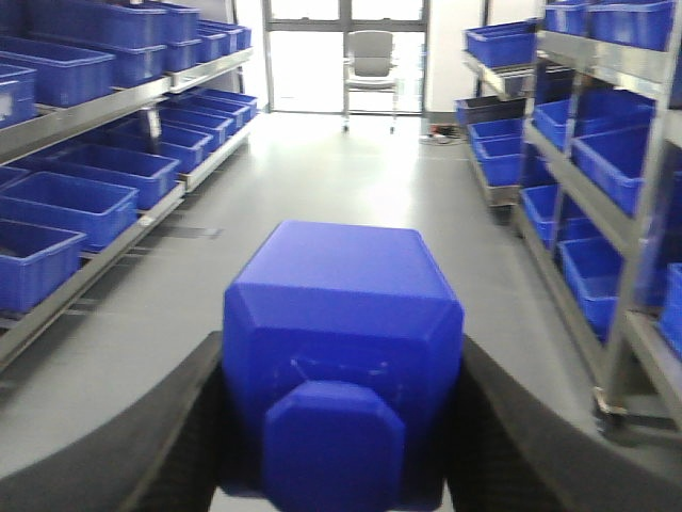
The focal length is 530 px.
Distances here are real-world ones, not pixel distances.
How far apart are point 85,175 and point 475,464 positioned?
258.6cm

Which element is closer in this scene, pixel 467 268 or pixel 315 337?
pixel 315 337

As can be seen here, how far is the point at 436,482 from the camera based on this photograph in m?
0.099

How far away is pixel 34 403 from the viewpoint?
156.7 centimetres

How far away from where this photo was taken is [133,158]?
8.600 ft

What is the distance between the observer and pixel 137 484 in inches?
2.45

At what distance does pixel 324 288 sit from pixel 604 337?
1713 millimetres

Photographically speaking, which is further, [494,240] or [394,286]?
[494,240]

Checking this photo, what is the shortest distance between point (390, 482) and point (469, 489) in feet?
0.046

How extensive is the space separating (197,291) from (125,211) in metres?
0.435

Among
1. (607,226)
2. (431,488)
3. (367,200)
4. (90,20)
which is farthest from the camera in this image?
(367,200)

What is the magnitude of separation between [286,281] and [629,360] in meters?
1.488

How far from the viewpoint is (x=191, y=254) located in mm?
2502

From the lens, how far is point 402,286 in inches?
3.90

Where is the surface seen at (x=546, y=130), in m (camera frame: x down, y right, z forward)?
(-0.454, 0.863, 2.208)

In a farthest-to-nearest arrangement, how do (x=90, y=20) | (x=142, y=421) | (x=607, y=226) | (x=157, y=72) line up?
1. (x=157, y=72)
2. (x=90, y=20)
3. (x=607, y=226)
4. (x=142, y=421)

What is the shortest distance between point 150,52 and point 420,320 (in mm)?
2577

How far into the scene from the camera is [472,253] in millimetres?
2526

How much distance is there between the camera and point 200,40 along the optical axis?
2.999m

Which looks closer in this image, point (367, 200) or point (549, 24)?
point (549, 24)

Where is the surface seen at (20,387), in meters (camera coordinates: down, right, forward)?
(0.456, -0.979, 1.630)

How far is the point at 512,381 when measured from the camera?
9.7cm

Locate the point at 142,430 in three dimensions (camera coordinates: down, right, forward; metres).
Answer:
(0.027, -0.028, 0.076)
